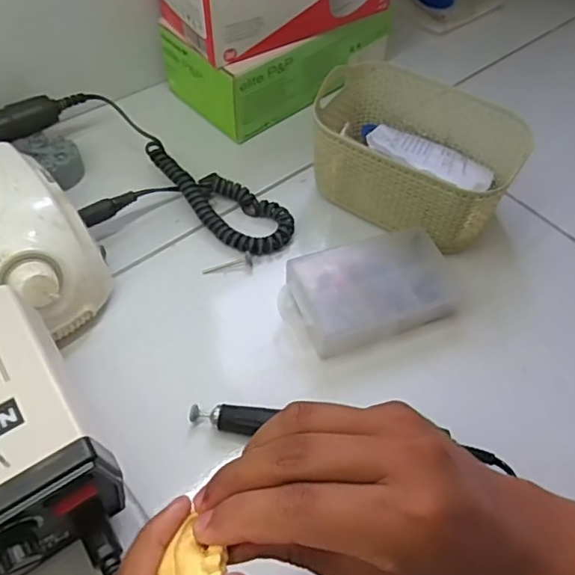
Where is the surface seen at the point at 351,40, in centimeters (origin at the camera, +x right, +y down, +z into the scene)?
(6.4, -25.0, 54.8)

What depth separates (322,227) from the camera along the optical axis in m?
0.47

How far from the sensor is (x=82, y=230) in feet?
1.29

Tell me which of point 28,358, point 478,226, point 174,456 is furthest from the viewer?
point 478,226

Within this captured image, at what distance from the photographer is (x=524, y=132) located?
441mm

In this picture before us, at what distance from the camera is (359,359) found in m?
0.40

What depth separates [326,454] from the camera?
8.55 inches

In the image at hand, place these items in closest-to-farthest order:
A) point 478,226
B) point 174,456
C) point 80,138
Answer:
point 174,456, point 478,226, point 80,138

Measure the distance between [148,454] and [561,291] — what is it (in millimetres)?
345

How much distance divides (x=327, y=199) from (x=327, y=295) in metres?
0.12

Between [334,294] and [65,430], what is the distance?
0.20 meters

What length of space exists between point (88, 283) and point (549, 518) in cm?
31.1

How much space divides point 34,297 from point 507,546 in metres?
0.29

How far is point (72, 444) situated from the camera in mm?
275

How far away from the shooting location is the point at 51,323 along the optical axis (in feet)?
1.26

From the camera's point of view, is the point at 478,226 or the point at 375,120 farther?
the point at 375,120

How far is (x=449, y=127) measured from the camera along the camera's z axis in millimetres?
492

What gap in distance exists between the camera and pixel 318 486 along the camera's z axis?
211 mm

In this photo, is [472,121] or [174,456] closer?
[174,456]

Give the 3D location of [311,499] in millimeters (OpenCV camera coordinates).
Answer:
(9, 78, 208)

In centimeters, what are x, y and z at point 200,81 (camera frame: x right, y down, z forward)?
(-7.9, -18.9, 50.7)

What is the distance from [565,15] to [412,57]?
26.4cm

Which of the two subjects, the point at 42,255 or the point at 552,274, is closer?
the point at 42,255
